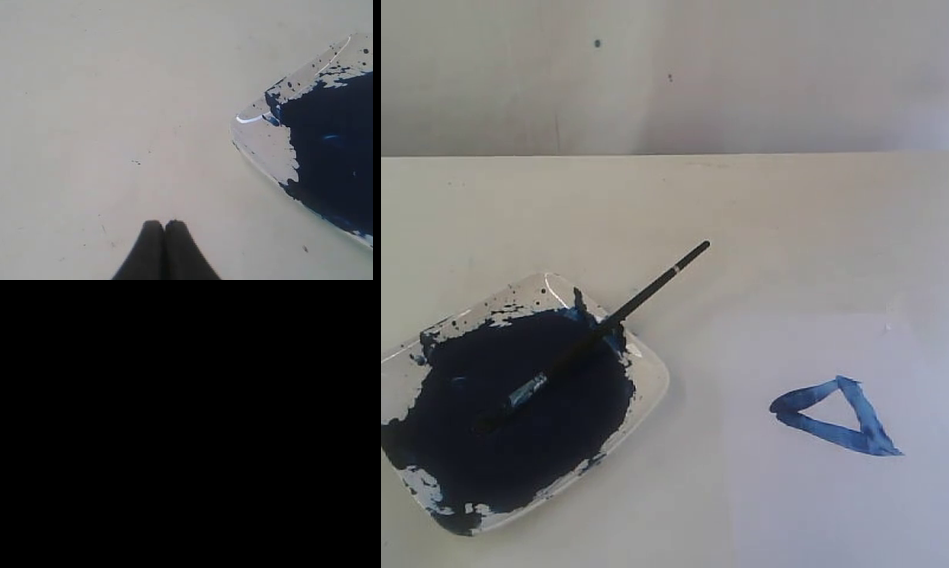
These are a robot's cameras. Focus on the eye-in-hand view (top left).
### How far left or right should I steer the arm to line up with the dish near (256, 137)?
Just about 0.077 meters to the right.

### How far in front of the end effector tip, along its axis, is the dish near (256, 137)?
It's 0.191 meters.

